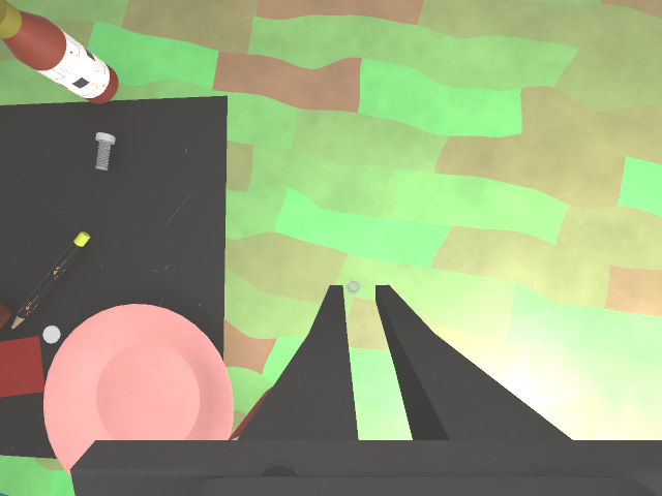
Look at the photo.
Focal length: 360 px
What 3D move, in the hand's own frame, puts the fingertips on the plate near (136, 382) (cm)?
left 23.1 centimetres / down 18.5 centimetres / forward 21.7 centimetres
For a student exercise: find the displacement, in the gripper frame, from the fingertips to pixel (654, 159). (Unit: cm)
right 31.2 centimetres / up 5.8 centimetres / forward 23.5 centimetres
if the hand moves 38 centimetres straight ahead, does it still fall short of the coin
no
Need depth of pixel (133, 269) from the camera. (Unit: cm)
40.9 centimetres
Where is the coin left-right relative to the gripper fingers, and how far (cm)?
left 33.7 centimetres
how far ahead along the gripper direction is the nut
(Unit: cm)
22.1 centimetres
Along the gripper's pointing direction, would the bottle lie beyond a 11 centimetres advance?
yes
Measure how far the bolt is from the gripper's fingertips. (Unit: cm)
39.4 centimetres
